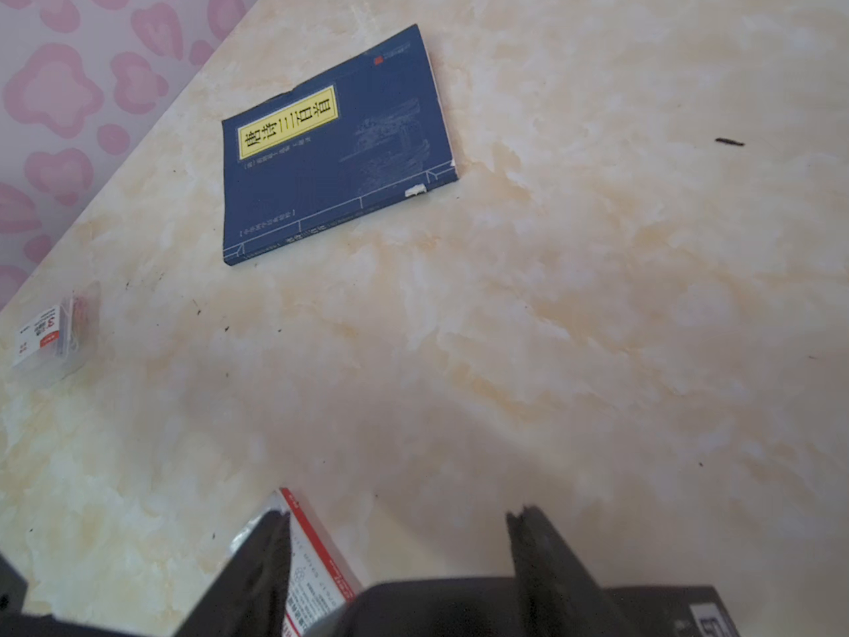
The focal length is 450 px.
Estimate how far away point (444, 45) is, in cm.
35.7
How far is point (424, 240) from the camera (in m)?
0.29
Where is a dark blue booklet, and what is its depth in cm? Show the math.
Location: (341, 146)
Edge pixels: (224, 182), (438, 101)
Apparent span = sqrt((438 - 224)^2 + (182 - 101)^2) = 229 px
Real span ≈ 18.2 cm
Depth = focal length * real span / apparent span = 450 * 18.2 / 229 = 35.8 cm
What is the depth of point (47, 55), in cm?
46.1
